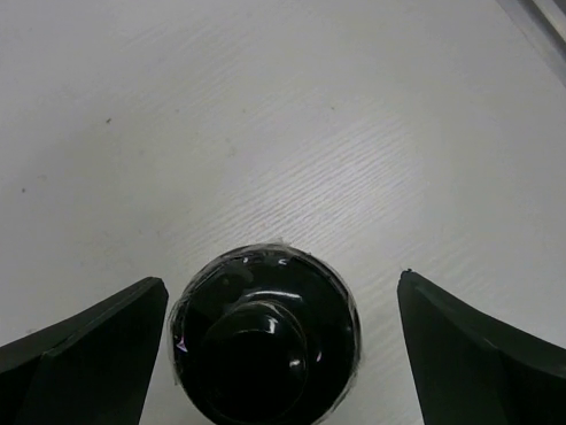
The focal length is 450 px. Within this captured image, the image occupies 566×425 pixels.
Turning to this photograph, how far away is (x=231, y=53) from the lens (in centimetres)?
26.7

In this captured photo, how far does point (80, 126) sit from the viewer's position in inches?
10.31

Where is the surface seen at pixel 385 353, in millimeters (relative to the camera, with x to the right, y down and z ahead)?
(54, 74, 235)

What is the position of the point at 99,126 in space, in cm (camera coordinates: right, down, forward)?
(-10.5, -4.9, 26.2)

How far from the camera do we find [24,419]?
0.073m

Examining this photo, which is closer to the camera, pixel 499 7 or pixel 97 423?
pixel 97 423

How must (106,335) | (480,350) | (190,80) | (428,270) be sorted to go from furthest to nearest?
(190,80) > (428,270) > (106,335) > (480,350)

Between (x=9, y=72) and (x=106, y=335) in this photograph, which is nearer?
(x=106, y=335)

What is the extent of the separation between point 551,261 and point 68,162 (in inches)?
10.81

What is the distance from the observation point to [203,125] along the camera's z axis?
26.0cm

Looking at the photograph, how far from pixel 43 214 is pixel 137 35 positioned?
11.7 centimetres

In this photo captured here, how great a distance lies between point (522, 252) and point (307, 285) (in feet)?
0.554

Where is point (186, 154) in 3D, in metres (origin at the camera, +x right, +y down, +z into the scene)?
(-0.054, -0.032, 0.257)

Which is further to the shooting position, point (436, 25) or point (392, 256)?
point (436, 25)

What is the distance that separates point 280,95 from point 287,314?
7.07 inches

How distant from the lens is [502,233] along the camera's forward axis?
0.801 ft

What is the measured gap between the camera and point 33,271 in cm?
24.8

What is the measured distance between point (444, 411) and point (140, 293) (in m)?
0.084

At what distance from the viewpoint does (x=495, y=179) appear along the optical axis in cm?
24.9

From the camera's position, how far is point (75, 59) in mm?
269

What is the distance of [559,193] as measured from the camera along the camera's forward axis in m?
0.247

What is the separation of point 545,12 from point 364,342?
0.228m

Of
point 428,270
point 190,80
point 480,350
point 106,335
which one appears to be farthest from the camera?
point 190,80
